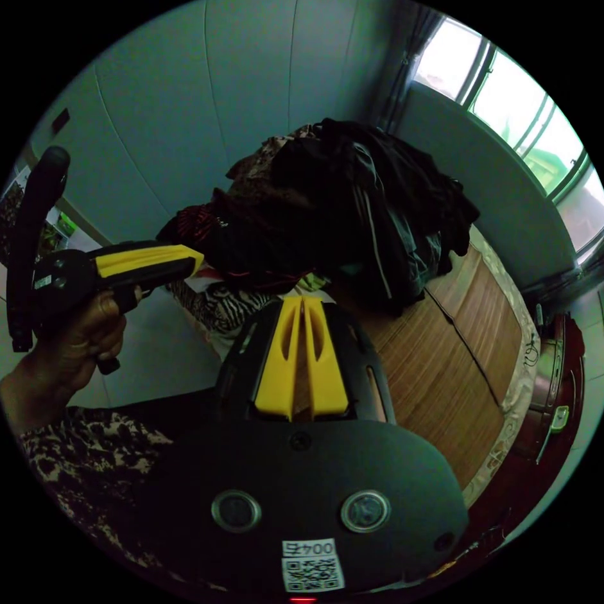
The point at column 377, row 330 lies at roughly 79.0 cm from the camera.
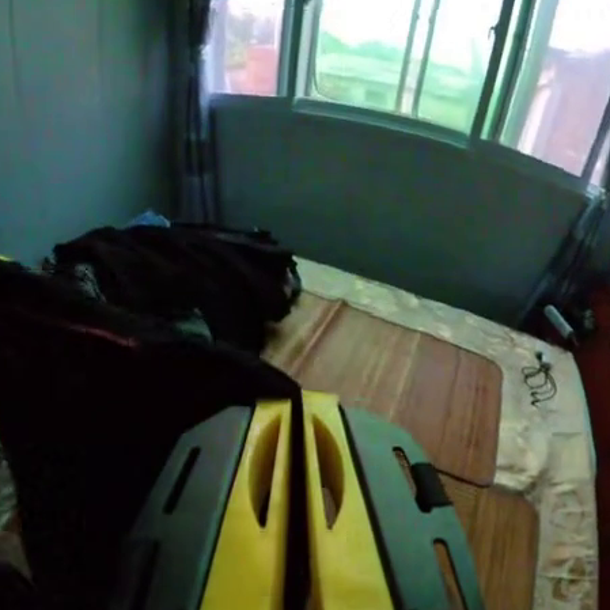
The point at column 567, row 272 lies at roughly 242.3 cm from the camera.
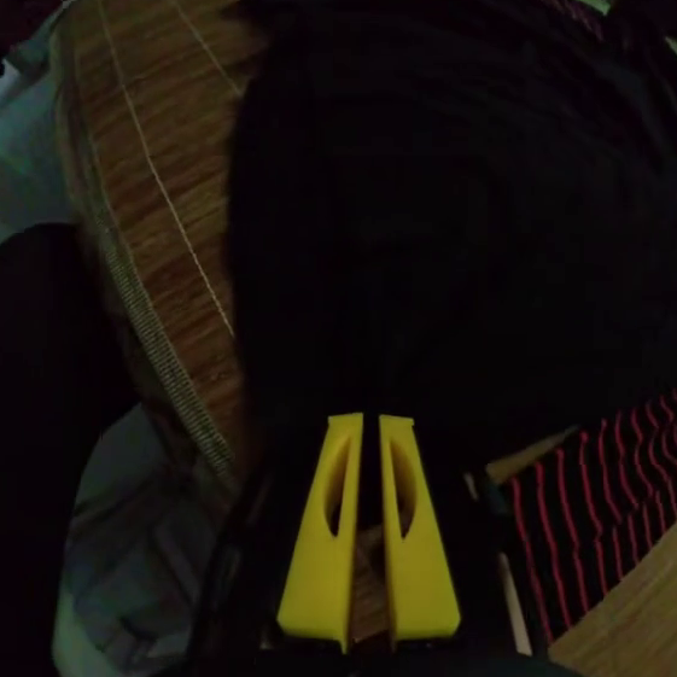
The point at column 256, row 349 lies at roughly 24.0 cm from the camera.
